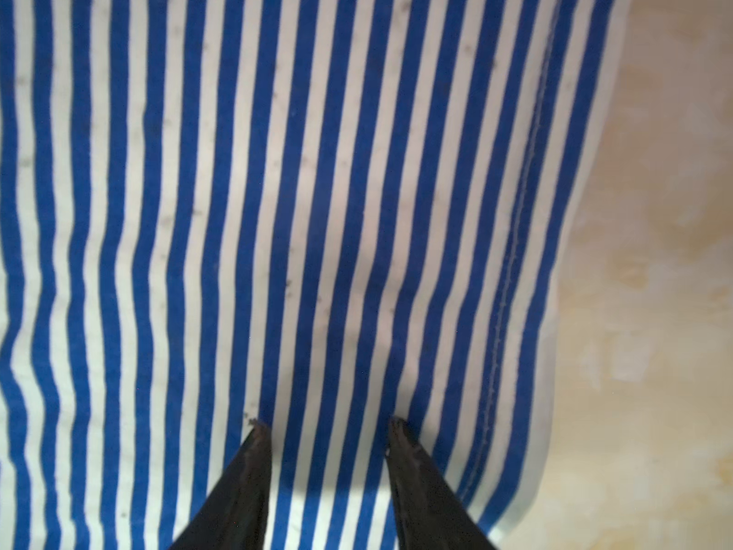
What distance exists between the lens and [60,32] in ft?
0.218

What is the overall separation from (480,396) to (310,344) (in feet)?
0.184

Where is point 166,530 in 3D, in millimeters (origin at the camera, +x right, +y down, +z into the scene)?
(-67, 80, 98)

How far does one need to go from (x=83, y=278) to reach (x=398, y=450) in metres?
0.099

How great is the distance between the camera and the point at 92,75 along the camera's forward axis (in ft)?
0.228

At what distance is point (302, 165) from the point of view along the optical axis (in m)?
0.082

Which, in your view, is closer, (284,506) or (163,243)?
(163,243)

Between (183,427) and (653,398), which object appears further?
(653,398)

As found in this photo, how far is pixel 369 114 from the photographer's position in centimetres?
8.2

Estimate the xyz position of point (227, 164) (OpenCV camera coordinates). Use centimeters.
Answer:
(-3.8, -2.8, 7.9)

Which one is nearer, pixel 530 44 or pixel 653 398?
pixel 530 44

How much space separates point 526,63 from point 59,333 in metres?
0.150

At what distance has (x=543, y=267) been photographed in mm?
98

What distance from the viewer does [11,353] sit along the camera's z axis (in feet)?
0.262

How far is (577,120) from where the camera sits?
3.58 inches

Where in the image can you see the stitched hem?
(515, 266)

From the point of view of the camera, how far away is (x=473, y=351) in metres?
0.100

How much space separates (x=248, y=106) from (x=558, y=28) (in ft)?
0.274
